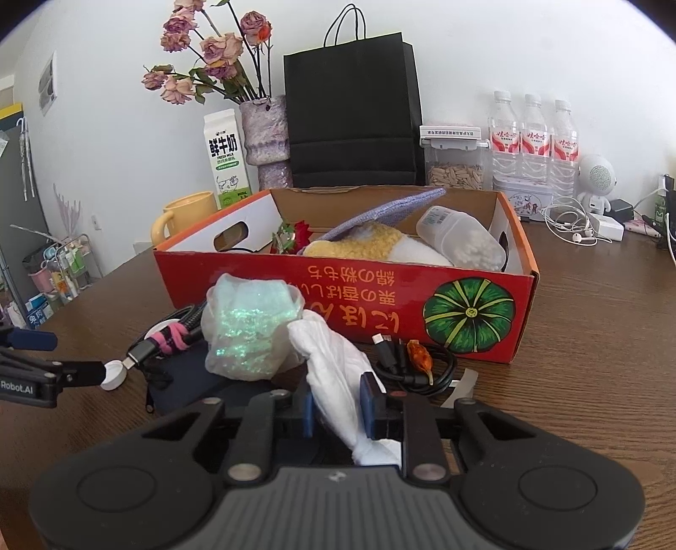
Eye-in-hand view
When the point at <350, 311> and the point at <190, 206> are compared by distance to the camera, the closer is the point at <350, 311>.
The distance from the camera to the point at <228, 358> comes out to 16.0 centimeters.
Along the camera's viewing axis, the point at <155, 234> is 42.6 centimeters out.
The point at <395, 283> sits 19.5 centimeters from the camera.
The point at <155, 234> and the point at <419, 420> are 48.7 centimeters apart.
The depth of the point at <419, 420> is 7.8 centimeters.
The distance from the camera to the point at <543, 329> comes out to 22.4 centimeters.
